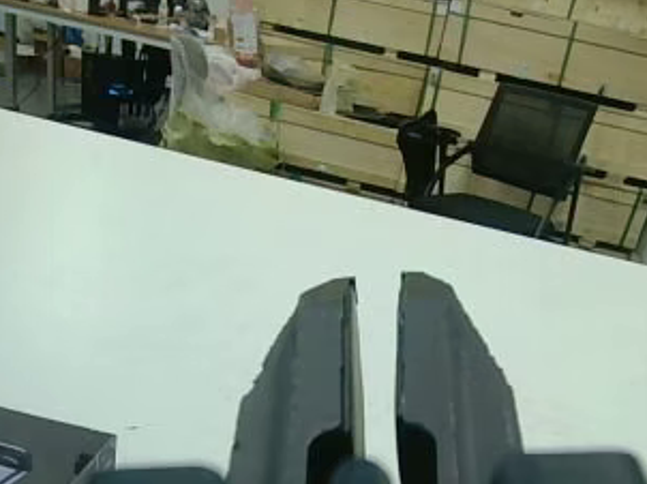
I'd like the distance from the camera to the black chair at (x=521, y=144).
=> It's roughly 242.8 cm from the lens.
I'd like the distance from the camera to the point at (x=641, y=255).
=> It's roughly 257.5 cm from the lens.
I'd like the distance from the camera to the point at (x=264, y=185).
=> It's roughly 65.7 cm from the lens.
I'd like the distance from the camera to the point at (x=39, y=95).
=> It's roughly 445.6 cm from the lens.
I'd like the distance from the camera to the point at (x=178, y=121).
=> It's roughly 246.5 cm from the lens.
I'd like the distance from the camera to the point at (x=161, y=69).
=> It's roughly 430.0 cm from the lens.
